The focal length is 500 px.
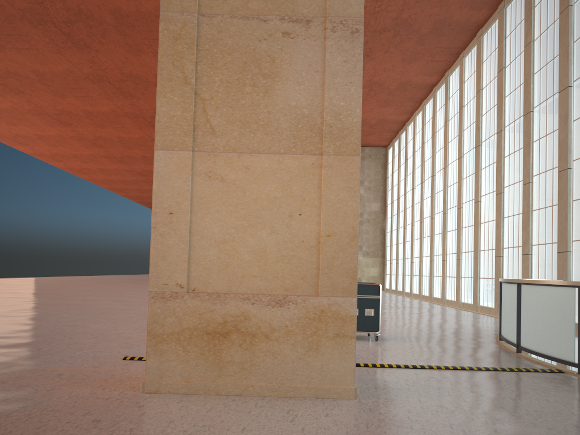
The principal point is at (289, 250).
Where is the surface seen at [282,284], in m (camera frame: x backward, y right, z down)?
(-7.29, -0.11, 0.49)

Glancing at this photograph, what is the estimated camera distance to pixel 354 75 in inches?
291

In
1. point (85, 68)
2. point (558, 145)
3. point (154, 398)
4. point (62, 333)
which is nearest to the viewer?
point (154, 398)

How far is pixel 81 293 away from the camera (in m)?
31.3

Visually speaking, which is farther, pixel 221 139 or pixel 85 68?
pixel 85 68

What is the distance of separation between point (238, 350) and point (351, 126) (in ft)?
12.0

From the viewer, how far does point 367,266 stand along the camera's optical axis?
61214 millimetres

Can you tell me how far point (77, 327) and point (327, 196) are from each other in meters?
10.3

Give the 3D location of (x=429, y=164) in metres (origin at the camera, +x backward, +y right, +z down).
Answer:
(-42.89, 11.95, -7.34)

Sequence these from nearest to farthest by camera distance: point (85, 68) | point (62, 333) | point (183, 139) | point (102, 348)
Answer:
1. point (183, 139)
2. point (102, 348)
3. point (62, 333)
4. point (85, 68)

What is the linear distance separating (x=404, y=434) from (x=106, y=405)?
3.75 m

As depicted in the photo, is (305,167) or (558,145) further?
(558,145)

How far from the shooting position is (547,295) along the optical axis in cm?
1050

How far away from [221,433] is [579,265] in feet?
63.5

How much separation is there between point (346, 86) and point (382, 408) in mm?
4596

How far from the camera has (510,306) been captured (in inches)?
496

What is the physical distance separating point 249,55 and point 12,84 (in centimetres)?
4492

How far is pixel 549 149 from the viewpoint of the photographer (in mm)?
22892

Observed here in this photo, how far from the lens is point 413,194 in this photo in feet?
156

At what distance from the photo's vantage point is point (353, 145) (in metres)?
7.35

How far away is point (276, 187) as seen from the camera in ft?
24.1

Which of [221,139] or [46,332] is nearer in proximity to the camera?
[221,139]

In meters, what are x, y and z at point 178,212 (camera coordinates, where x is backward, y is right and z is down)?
(-7.30, -1.63, -0.56)
